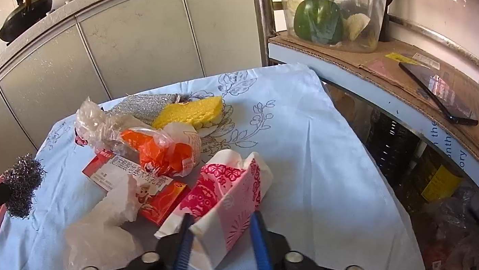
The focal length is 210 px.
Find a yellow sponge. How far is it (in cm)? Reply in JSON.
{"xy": [197, 113], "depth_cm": 21.5}
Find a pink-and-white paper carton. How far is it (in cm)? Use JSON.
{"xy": [223, 209], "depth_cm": 11.8}
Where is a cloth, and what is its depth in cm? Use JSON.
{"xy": [329, 201], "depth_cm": 14.8}
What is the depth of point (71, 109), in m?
0.628
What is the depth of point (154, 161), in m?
0.166
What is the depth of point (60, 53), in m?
0.486
